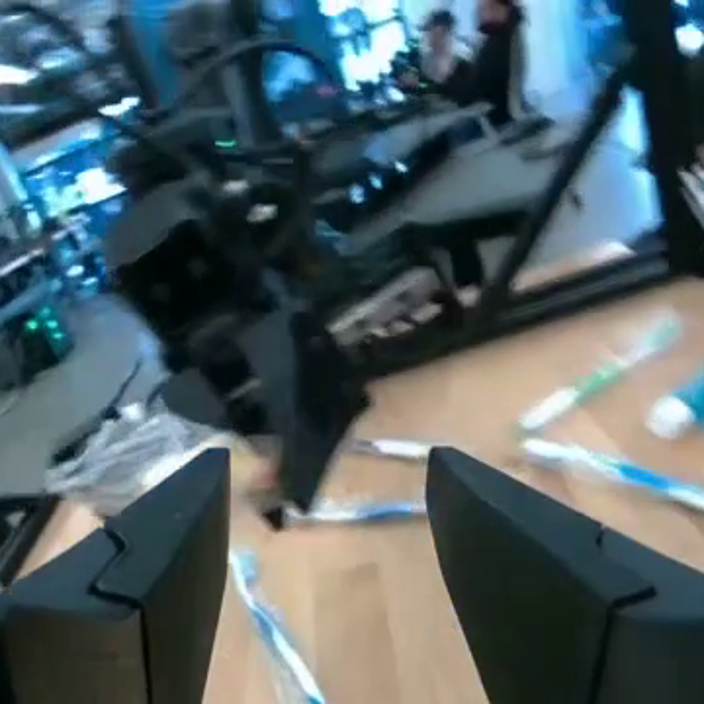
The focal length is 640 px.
The white cap at x=673, y=419 lies roughly seventeen inches from the fingertips.
